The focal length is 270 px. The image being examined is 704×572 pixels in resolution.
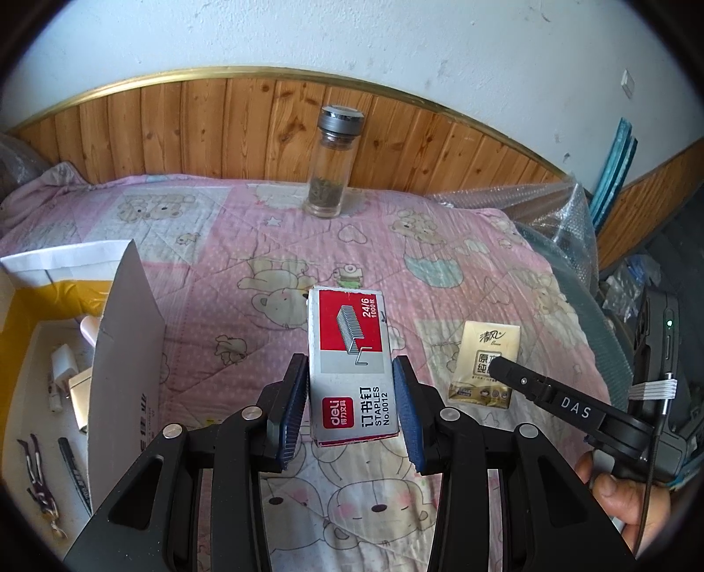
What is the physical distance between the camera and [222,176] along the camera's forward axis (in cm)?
48.1

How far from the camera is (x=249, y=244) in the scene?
0.364 metres

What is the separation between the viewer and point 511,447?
0.201 feet

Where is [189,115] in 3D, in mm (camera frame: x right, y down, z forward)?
(-297, -329, 364)

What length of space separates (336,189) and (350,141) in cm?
8.8

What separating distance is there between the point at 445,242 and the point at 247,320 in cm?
38.6

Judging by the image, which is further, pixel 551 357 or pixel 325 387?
pixel 551 357

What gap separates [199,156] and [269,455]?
21.99 inches

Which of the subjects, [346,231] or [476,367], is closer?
[476,367]

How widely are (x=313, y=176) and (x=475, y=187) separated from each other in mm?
433

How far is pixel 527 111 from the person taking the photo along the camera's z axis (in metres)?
0.444

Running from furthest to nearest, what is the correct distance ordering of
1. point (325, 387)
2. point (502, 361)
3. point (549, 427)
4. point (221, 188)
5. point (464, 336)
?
point (221, 188) > point (549, 427) > point (464, 336) > point (502, 361) > point (325, 387)

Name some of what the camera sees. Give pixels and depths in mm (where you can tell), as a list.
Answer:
- white charger (62, 365)
- staple box (350, 352): 114 mm
- open white cardboard box (123, 352): 138 mm
- wooden wall panelling (176, 132): 380 mm
- glass bottle (332, 167)
- pink bear-print quilt (220, 273): 316 mm

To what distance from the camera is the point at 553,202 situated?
0.626 meters

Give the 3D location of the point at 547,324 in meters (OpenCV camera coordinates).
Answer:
(0.369, 0.062, 0.402)

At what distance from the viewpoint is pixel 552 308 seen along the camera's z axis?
43.9 cm

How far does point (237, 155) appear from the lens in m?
0.456

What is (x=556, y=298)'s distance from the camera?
0.465 metres
